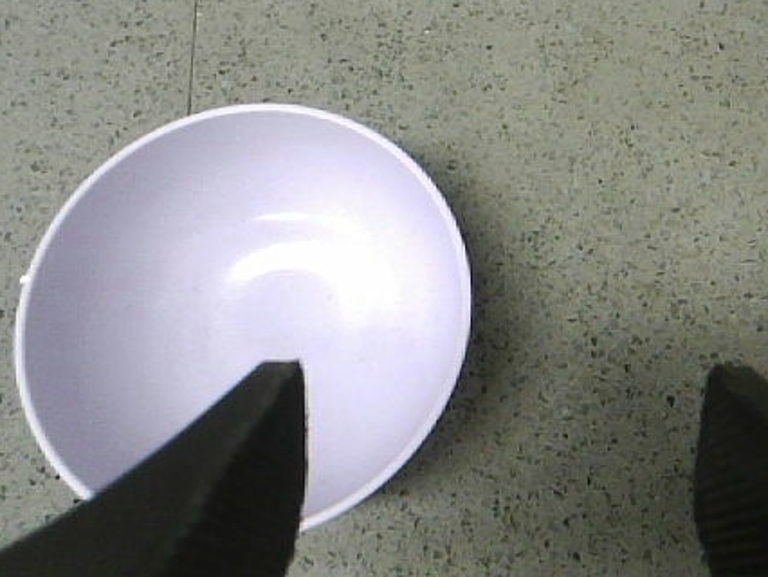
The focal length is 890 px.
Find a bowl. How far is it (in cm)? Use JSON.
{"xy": [240, 282], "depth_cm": 31.4}
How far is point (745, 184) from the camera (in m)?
0.345
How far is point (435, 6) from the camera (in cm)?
37.5
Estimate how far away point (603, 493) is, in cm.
30.2
